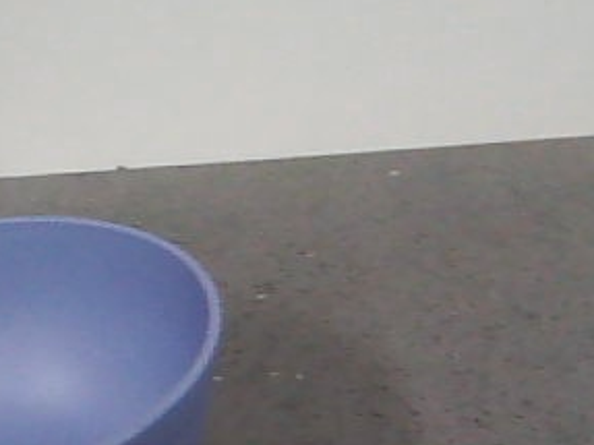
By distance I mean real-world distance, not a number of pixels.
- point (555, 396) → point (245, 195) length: 8.4 inches.
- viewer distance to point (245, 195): 20.7 inches.
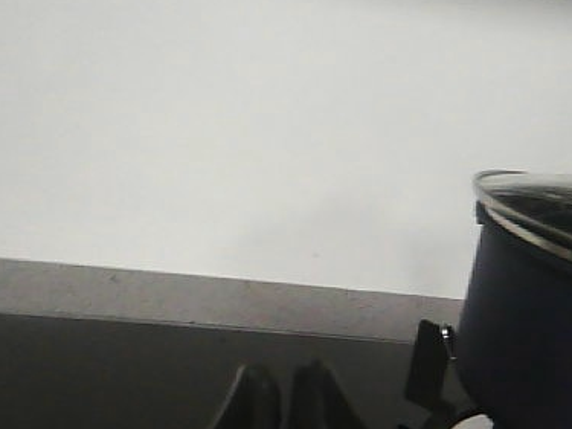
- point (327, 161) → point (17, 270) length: 9.5 inches.
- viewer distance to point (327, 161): 22.4 inches.
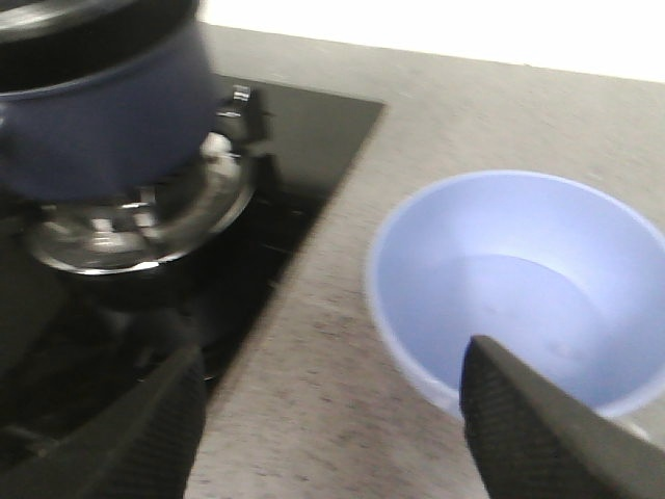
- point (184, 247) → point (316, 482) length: 7.0 inches.
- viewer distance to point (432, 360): 11.5 inches.
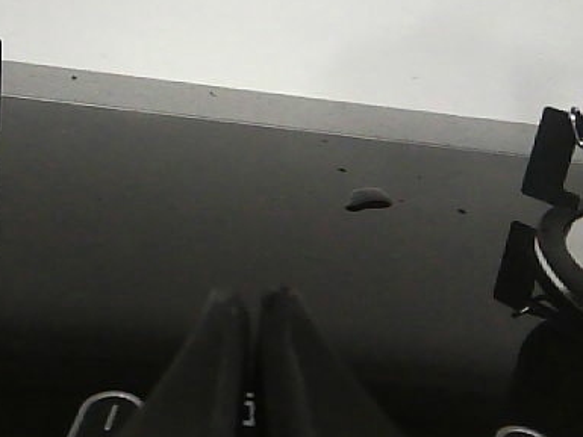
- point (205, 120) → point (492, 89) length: 9.2 inches.
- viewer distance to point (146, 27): 21.2 inches.
